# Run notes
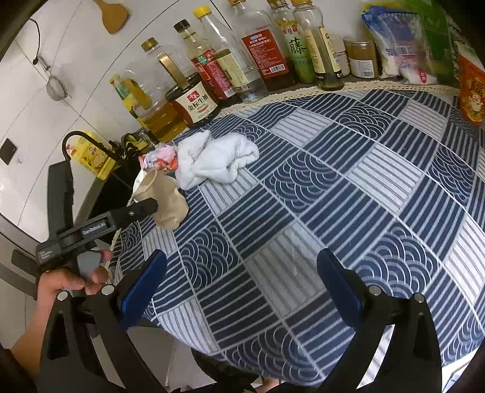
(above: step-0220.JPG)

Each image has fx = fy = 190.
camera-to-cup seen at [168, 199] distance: 0.253 meters
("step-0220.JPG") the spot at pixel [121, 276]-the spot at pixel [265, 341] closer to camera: the spot at pixel [265, 341]
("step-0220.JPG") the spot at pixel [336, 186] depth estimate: 0.185 meters
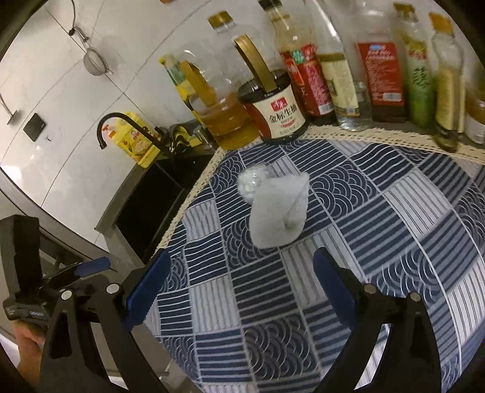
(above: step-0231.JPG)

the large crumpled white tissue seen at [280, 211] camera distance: 0.192 meters
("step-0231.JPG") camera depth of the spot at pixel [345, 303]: 0.067 meters
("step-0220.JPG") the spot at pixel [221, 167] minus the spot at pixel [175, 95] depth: -0.118 meters
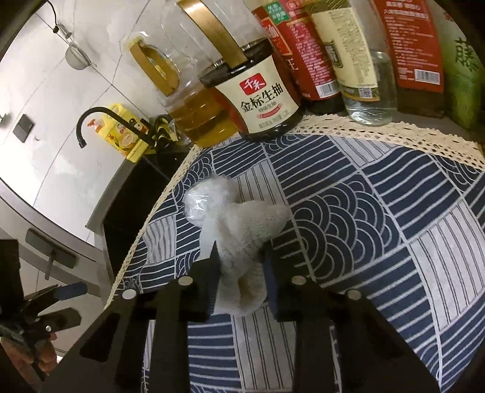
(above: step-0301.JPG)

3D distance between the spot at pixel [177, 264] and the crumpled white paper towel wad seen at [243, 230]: 0.136 meters
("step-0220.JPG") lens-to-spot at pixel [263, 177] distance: 0.243 meters
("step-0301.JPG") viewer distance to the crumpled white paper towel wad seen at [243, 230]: 0.108 meters
